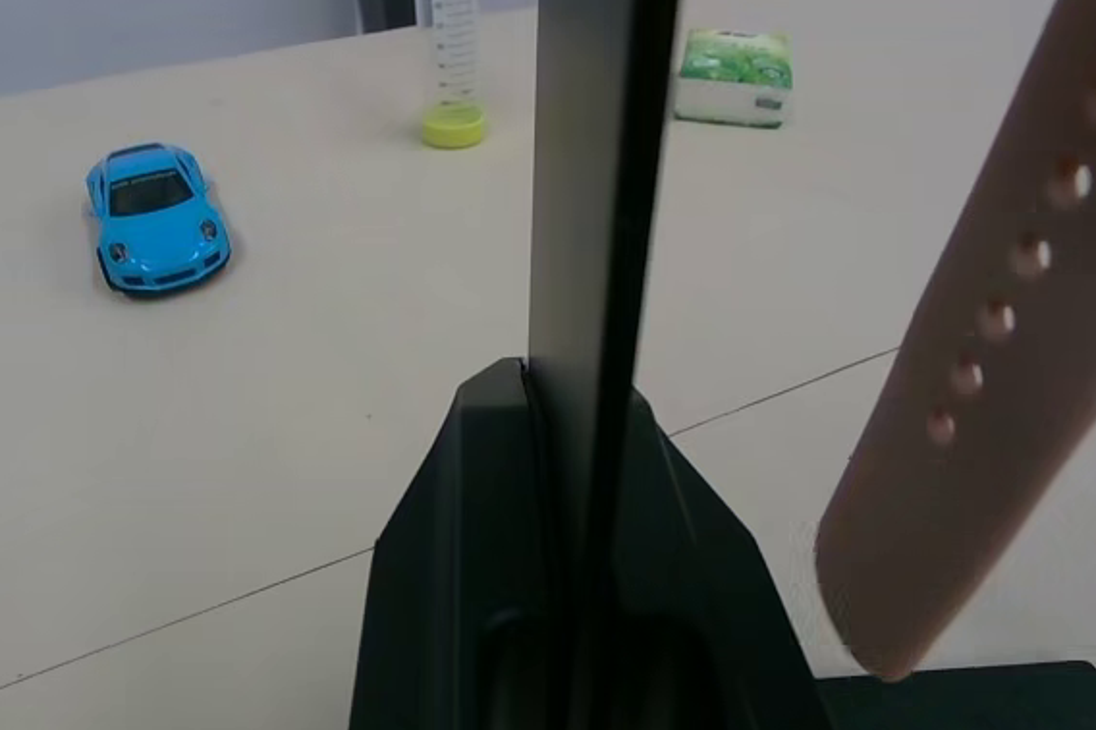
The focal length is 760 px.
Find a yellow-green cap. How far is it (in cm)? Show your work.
Position in the image: (452, 126)
Edges: (423, 125), (487, 125)
Apparent size = 487 − 423 = 64 px
True size ≈ 3.1 cm
Depth = focal length × true size ÷ apparent size = 760 × 3.1 ÷ 64 = 36.8 cm
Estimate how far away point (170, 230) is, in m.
0.28
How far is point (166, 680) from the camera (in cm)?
16.2
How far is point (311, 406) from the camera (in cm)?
22.8
